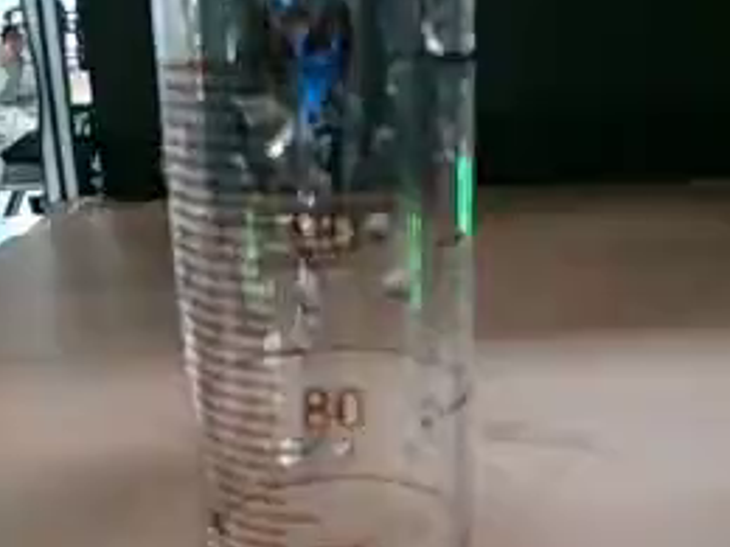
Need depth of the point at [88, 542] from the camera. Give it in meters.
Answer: 0.498 meters
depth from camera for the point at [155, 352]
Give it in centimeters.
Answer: 80.6 centimeters
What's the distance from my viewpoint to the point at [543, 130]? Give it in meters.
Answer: 1.558 meters
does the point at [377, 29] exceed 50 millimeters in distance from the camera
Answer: Yes
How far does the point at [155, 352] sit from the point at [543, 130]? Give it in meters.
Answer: 0.891 meters
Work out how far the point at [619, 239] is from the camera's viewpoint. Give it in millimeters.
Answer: 1142 millimeters
